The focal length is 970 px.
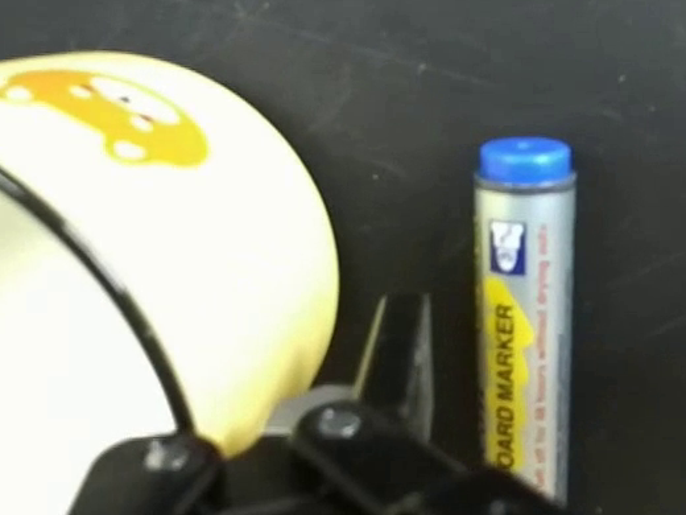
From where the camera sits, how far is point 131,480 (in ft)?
0.36

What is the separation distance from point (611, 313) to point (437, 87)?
0.06 m

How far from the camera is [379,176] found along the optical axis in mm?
196

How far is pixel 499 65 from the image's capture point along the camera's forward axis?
0.18 meters

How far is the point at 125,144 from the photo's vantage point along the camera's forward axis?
153 millimetres

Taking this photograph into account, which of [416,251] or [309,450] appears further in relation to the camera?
[416,251]

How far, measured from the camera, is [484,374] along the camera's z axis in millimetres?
186

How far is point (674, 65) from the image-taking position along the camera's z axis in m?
0.17

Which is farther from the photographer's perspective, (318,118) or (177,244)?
(318,118)

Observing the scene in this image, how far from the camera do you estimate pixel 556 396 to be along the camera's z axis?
184 millimetres

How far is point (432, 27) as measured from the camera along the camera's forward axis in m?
0.18

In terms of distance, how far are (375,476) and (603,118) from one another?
0.10 m

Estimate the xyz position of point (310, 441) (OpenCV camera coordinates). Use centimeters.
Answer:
(-0.3, 2.1, 11.4)

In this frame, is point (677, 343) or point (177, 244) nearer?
point (177, 244)

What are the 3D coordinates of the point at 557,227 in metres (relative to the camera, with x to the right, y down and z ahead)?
(0.039, -0.005, 0.172)

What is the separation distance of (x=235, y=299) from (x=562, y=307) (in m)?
0.06

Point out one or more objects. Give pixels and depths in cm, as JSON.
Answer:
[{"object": "marker", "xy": [527, 309], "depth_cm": 17.6}, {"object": "yellow mug", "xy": [247, 219], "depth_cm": 16.9}]
